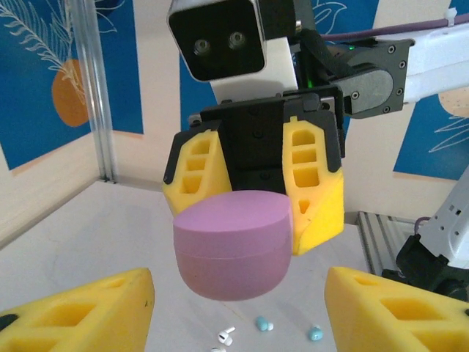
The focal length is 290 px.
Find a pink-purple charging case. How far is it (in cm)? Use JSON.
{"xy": [233, 236], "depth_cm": 8.6}
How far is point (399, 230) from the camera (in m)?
0.68
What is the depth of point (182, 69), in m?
0.70
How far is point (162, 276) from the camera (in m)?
0.52
